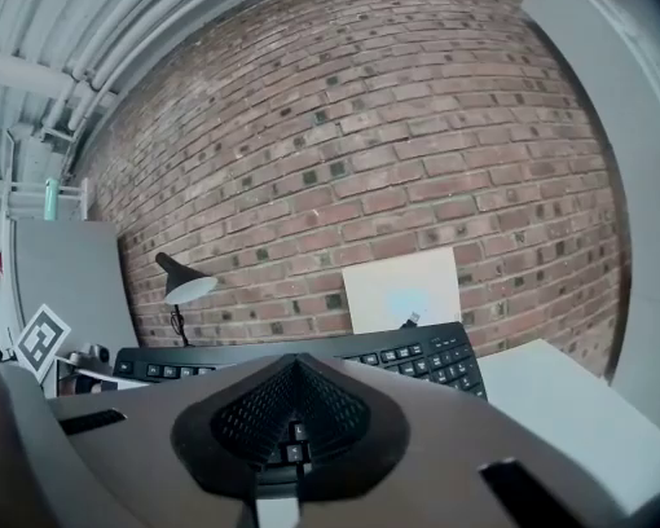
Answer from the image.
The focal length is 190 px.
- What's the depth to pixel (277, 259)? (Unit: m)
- The depth is 0.559 meters.
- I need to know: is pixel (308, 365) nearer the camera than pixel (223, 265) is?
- Yes.
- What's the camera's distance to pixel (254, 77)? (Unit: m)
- It's about 0.504 meters away.
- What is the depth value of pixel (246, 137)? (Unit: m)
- Depth: 0.534 meters.
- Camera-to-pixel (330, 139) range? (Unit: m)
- Somewhere near 0.498 meters.
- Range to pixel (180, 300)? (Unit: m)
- Roughly 0.431 meters from the viewpoint.
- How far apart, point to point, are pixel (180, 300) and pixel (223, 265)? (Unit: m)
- That's roughly 0.191 meters.
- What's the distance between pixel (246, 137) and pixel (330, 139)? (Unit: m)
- I'd say 0.283 meters.
